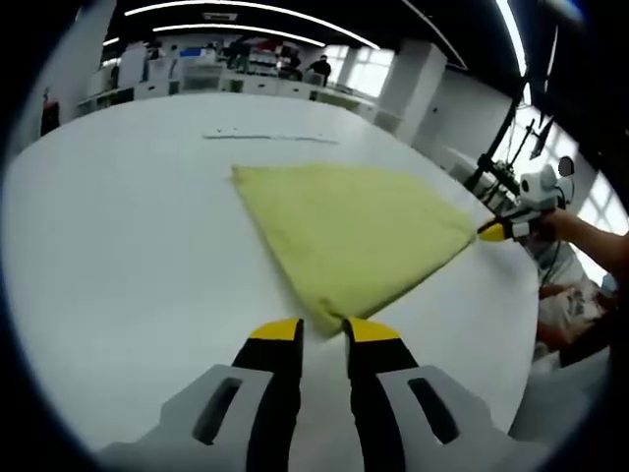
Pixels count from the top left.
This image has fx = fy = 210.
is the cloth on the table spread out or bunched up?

mostly spread out flat

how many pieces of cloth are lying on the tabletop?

just one

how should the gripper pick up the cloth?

Pinch it gently by a corner or edge and lift slowly so it doesn't bunch up.

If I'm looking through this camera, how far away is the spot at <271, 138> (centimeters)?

Seen from the camera, the spot at <271, 138> lies at a depth of 36.3 centimetres.

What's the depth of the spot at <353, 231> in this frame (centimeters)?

In this image, the depth of the spot at <353, 231> is roughly 20.7 centimetres.

